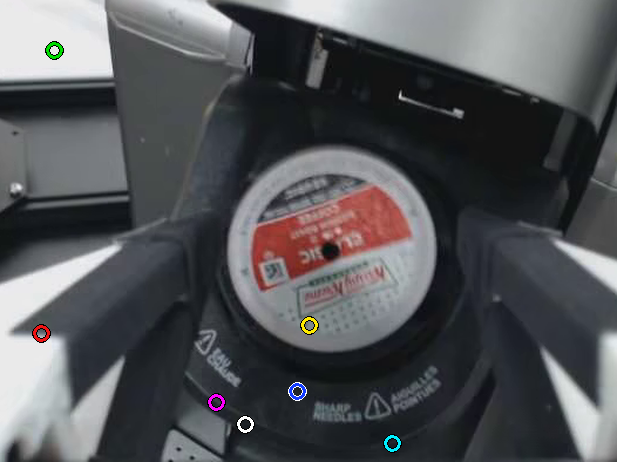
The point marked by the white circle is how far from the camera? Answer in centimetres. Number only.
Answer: 18.1
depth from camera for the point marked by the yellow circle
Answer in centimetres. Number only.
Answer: 17.5
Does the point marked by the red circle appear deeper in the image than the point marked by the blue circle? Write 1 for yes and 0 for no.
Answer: 0
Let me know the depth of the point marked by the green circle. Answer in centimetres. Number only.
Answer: 76.6
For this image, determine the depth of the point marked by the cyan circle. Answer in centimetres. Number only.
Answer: 17.7
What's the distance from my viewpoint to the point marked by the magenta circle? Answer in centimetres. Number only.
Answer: 18.3
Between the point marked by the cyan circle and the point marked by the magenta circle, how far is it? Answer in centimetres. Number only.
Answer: 4.4
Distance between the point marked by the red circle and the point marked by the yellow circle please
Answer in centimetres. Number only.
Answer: 10.8
